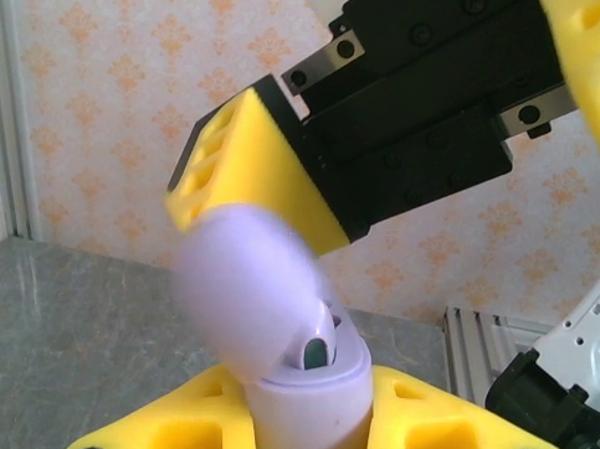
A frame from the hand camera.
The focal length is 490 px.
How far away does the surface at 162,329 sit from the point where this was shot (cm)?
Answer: Its depth is about 63.3 centimetres.
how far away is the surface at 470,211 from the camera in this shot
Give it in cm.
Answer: It's roughly 68.9 centimetres from the lens.
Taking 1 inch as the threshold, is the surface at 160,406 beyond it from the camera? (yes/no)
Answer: yes
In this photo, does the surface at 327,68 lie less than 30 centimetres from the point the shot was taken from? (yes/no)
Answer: yes
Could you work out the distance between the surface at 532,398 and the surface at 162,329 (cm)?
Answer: About 43.6 centimetres apart.
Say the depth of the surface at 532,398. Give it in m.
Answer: Around 0.403 metres.
